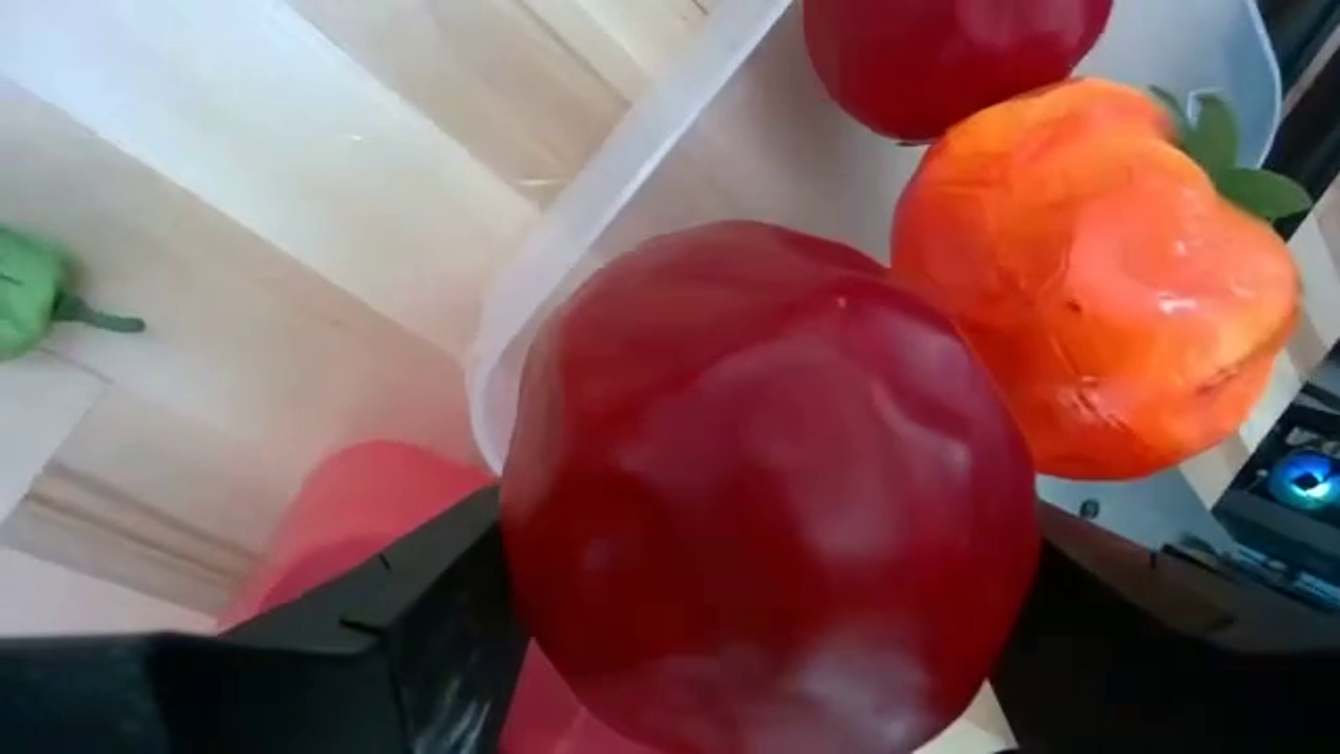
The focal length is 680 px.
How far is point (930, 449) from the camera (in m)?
0.066
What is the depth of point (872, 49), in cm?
14.8
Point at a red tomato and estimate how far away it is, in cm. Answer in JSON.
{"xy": [765, 503], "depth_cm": 6.5}
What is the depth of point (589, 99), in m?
0.168
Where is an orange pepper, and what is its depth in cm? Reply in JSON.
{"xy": [1089, 264], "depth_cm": 11.0}
